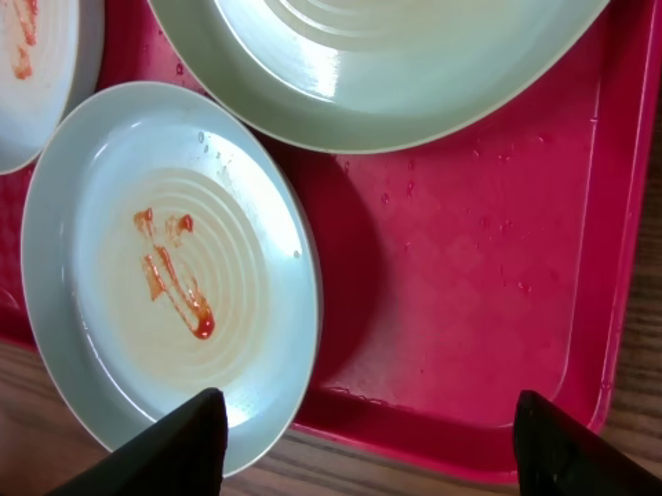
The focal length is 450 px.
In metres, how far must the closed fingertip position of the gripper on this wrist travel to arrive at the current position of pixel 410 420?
0.11

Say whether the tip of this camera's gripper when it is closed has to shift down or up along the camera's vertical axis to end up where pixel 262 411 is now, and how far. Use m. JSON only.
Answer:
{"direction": "down", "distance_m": 0.040}

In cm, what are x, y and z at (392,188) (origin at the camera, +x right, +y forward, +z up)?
(2.5, 17.6, 2.4)

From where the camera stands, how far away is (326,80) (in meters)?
0.17

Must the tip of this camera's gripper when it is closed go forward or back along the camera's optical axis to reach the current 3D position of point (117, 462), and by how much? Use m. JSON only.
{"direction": "back", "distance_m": 0.029}

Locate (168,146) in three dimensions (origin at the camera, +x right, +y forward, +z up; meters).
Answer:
(-0.075, 0.215, 0.047)

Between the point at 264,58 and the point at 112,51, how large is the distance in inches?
3.61

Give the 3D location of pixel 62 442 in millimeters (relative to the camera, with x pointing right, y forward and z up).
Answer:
(-194, 341, -142)

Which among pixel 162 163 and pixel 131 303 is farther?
pixel 131 303

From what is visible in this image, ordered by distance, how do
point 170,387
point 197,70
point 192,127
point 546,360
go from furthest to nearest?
point 170,387 > point 192,127 > point 197,70 > point 546,360

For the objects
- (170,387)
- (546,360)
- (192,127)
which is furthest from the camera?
(170,387)

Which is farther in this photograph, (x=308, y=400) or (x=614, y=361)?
(x=308, y=400)

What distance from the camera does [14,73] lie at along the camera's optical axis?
0.27 metres

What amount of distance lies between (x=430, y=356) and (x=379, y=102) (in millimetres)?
103

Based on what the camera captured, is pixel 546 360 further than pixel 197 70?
No

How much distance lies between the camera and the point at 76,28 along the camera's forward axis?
0.679 ft

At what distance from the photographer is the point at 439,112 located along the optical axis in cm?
15.1

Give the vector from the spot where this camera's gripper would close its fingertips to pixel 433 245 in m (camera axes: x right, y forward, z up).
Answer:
(0.032, 0.078, 0.035)

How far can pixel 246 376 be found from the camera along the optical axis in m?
0.21

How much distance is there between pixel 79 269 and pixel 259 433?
0.467 feet

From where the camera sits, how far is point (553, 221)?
5.87 inches

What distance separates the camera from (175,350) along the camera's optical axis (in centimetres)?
23.7

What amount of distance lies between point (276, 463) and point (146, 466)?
19.4 centimetres

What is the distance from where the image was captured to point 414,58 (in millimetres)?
158

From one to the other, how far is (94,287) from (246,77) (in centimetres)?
15.1

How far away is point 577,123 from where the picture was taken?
140 mm

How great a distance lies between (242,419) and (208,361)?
33mm
